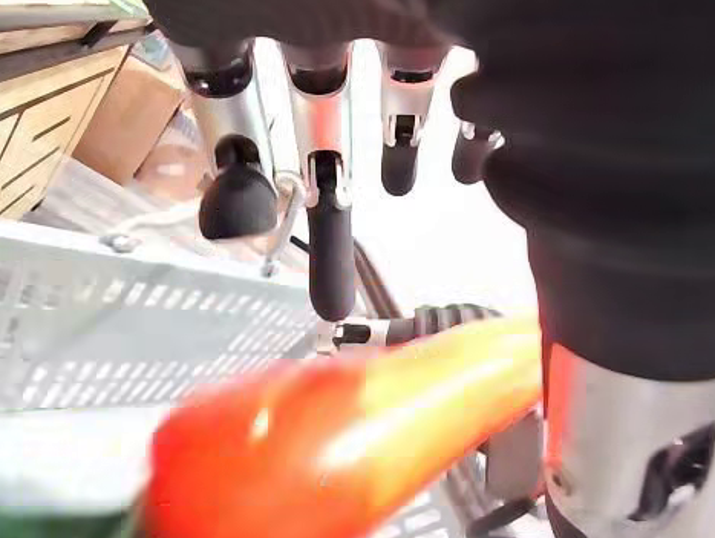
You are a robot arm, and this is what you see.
<question>Is the surface at (657, 524) located more distant from the camera compared to the surface at (427, 85)?
A: Yes
B: No</question>
<answer>B</answer>
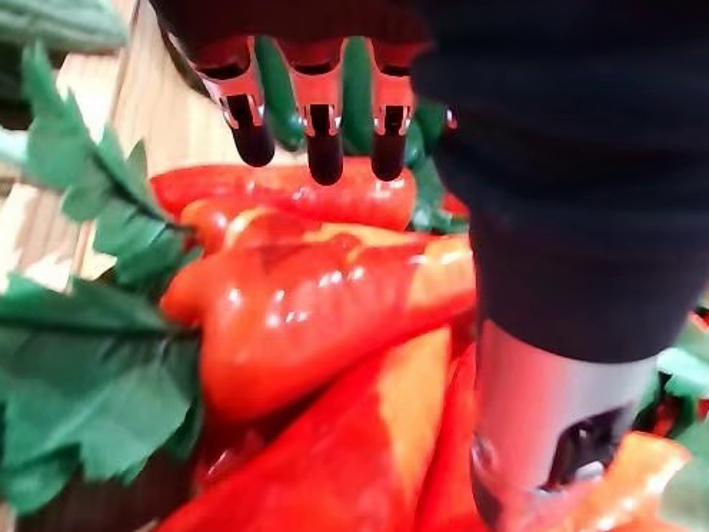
<question>Is the surface at (572, 434) located more distant from the camera compared to the surface at (385, 485)?
A: Yes
B: No</question>
<answer>B</answer>
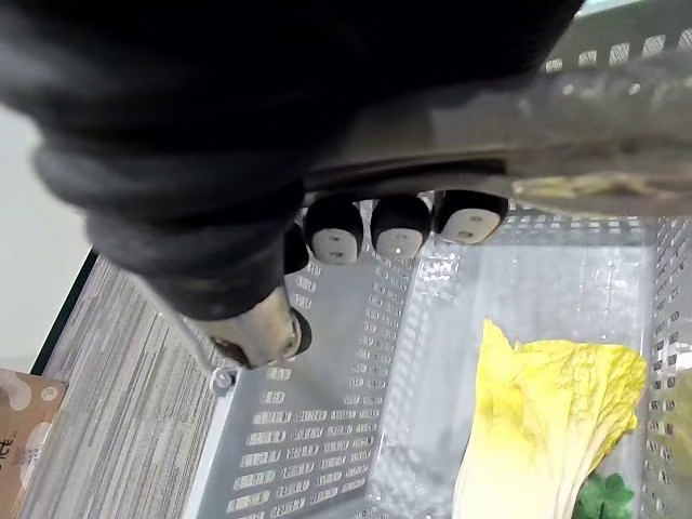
<question>Is the surface at (264, 382) located more distant from the camera compared to the surface at (480, 211)?
A: Yes
B: No</question>
<answer>A</answer>
